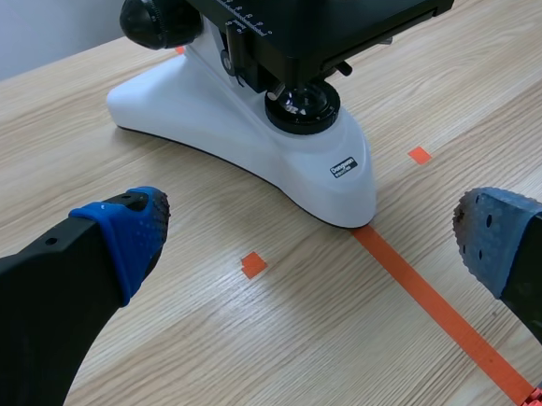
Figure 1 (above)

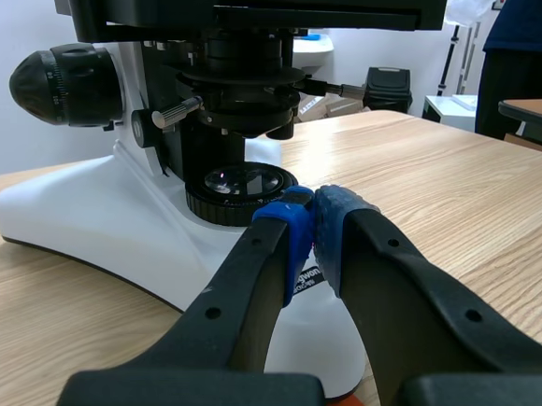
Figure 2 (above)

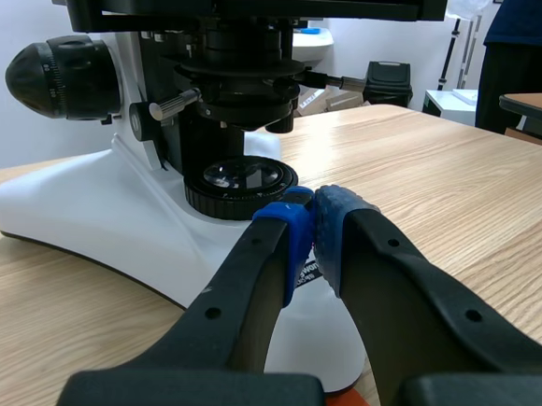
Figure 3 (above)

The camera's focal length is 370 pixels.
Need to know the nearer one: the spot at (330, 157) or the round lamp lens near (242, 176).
The round lamp lens near (242, 176).
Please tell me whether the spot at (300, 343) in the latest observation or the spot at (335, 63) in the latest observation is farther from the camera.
The spot at (335, 63) in the latest observation.
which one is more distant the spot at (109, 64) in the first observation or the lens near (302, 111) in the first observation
The spot at (109, 64) in the first observation.
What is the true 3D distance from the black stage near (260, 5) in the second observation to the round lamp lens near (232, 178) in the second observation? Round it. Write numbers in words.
Eleven centimetres.
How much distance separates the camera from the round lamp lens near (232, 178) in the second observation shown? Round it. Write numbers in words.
Twenty-one centimetres.
